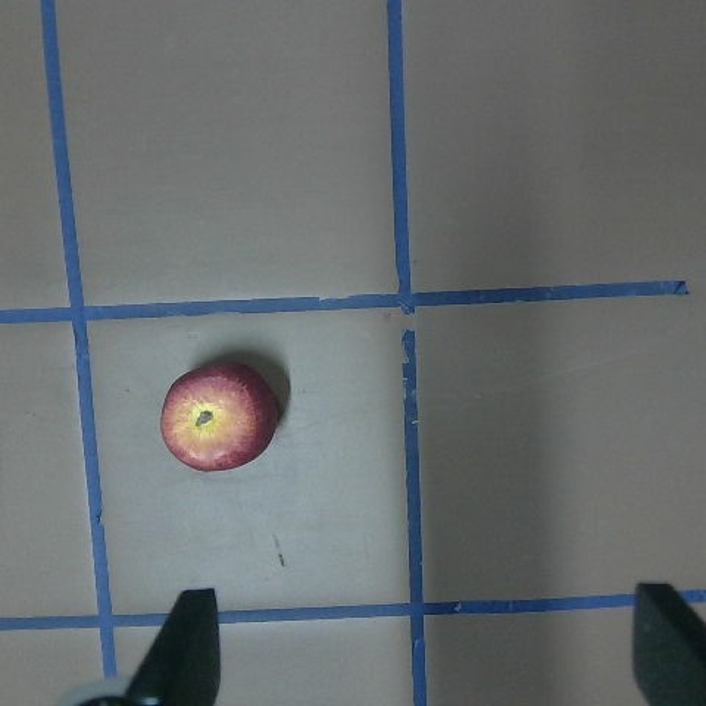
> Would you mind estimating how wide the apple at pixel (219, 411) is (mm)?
79 mm.
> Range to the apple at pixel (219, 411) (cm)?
45.0 cm.
